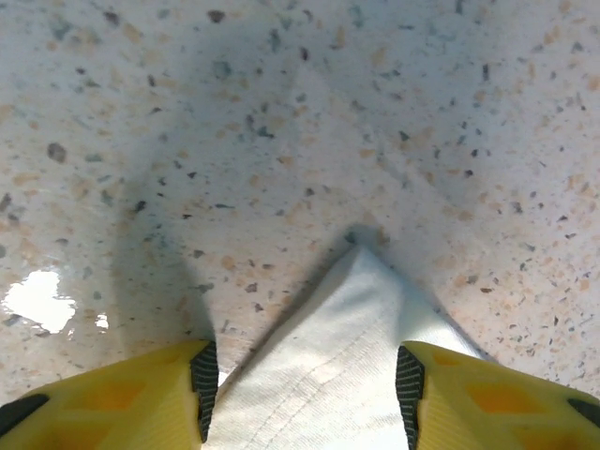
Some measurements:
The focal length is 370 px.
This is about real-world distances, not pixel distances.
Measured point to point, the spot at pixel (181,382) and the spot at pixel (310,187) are 0.048 metres apart.
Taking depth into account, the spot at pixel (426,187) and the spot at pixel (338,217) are 0.023 metres apart.
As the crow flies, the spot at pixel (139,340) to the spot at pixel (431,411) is 0.067 metres.
